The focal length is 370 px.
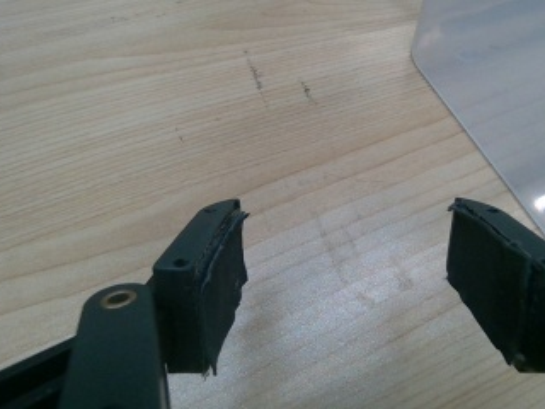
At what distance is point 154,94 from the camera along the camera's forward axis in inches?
7.32

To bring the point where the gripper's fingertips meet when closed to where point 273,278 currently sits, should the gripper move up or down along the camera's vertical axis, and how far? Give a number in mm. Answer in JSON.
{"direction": "down", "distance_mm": 20}

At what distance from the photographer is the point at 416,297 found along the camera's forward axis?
0.129 metres

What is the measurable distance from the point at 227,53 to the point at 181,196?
8.6cm

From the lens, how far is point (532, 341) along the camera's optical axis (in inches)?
2.63

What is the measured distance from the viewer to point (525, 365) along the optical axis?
0.069m

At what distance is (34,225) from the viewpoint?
157mm

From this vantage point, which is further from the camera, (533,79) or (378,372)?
(533,79)

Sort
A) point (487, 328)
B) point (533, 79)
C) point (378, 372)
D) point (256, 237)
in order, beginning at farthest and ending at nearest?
point (533, 79) > point (256, 237) > point (378, 372) > point (487, 328)

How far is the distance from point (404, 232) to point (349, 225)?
0.070ft

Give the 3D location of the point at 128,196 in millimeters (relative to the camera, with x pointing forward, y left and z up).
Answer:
(160, 59, 3)

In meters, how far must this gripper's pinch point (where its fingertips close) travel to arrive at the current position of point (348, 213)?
0.036

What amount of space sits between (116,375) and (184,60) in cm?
17.5

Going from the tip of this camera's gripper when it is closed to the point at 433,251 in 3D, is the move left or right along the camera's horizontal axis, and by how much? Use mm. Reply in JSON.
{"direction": "right", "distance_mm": 41}

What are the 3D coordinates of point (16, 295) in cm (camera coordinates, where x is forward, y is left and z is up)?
(14.4, 9.3, -3.3)

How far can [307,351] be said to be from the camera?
0.408 feet

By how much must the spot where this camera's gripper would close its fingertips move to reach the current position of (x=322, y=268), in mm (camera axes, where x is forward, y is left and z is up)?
(25, 2, -17)

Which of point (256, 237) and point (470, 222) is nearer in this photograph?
point (470, 222)

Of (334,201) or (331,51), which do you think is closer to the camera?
(334,201)

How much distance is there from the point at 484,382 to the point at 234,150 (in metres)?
0.130

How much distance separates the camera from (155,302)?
0.070 m

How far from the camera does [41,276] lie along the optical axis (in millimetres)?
147

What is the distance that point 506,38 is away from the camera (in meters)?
0.185

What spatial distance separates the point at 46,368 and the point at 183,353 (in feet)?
0.071

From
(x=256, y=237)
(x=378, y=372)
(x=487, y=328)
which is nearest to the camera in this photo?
(x=487, y=328)

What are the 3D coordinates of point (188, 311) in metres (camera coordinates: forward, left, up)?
(0.071, 0.016, -0.020)

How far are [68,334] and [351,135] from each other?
13.4 cm
